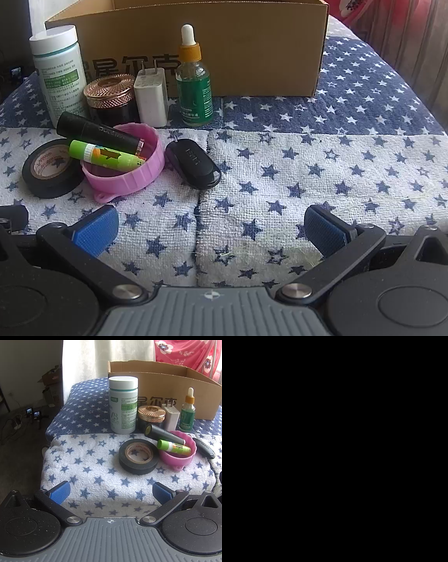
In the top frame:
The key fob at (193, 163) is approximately 3 cm in width.
